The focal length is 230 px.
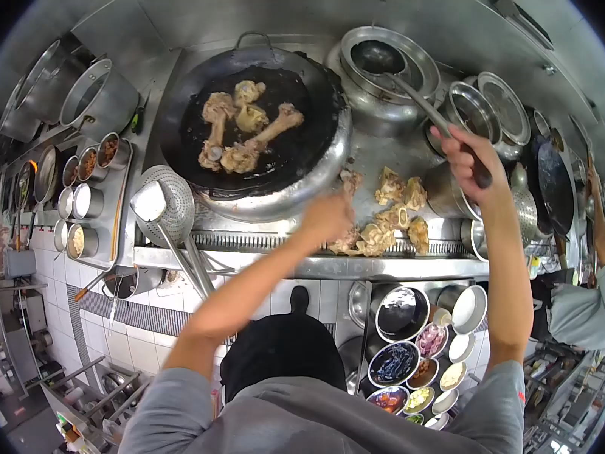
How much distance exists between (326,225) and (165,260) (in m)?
0.50

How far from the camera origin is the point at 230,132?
548 millimetres

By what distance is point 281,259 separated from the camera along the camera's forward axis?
381 millimetres

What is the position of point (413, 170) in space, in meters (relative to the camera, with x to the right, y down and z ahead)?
(0.368, -0.193, 0.698)

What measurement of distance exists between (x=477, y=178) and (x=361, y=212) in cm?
45.1

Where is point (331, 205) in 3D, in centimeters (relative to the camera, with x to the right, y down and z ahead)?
(5.1, -3.7, 40.7)

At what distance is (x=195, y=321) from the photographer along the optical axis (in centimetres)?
29.8

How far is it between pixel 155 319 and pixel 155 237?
4.611ft

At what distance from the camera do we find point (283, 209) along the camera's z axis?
0.63 meters

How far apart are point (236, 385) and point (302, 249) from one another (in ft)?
1.44

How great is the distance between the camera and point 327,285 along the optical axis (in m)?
1.42

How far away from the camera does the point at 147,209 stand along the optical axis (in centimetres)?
60.3

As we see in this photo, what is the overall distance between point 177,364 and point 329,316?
4.019ft

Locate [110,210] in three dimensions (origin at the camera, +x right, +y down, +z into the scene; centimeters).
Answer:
(-64.5, -6.4, 58.2)

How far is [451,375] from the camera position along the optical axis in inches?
21.94

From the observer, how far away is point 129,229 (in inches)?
23.29

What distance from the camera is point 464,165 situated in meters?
0.25
